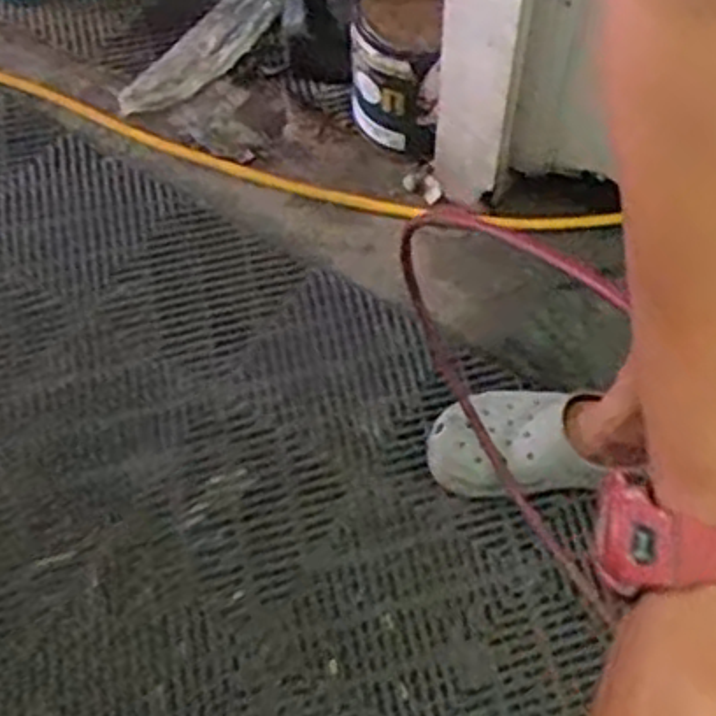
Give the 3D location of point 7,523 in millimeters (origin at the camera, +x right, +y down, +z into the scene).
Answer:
(-372, 171, 1200)

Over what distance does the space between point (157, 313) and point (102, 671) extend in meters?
0.41

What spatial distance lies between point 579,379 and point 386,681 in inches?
16.72

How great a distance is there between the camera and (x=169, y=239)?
53.55 inches

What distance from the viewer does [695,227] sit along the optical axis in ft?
1.19

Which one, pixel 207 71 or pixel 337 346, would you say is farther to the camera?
pixel 207 71

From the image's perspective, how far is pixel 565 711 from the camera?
3.627ft

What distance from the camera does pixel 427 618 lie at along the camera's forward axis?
1.15 meters

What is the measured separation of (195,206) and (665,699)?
1.08m

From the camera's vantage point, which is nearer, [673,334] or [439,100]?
[673,334]

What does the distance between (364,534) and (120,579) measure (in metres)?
0.26

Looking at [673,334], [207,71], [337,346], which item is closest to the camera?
[673,334]

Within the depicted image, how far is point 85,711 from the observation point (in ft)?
3.65

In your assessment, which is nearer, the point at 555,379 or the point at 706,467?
the point at 706,467

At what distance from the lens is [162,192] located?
1.38 m

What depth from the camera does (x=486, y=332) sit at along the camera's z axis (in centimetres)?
129.6

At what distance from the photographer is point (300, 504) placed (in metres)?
1.20

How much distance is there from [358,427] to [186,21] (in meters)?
0.69

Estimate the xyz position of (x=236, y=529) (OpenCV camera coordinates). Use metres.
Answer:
(-0.129, 0.181, 1.188)

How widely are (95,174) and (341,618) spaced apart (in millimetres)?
659

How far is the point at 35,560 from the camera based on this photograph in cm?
118.6

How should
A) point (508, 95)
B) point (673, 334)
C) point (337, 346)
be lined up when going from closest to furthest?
1. point (673, 334)
2. point (508, 95)
3. point (337, 346)

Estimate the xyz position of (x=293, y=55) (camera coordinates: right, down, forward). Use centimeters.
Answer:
(-9.0, -42.0, 140.6)
